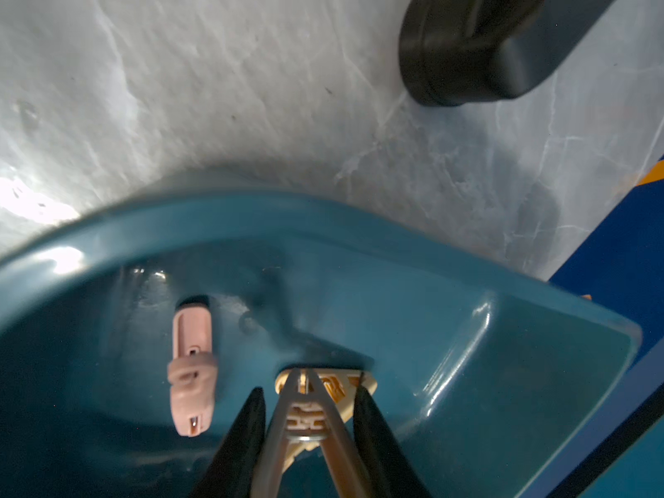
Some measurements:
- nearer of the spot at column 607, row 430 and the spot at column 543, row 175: The spot at column 543, row 175.
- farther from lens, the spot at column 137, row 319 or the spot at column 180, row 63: The spot at column 137, row 319.
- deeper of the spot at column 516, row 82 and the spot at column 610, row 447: The spot at column 610, row 447.
